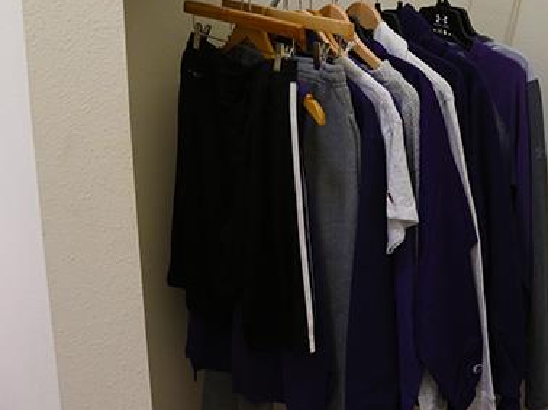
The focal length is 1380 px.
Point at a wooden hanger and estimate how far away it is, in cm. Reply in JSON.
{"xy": [296, 18], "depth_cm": 335.3}
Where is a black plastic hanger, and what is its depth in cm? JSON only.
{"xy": [447, 15], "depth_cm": 369.1}
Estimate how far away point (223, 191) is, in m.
3.395
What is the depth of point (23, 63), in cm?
264.1
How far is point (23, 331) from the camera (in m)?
2.855
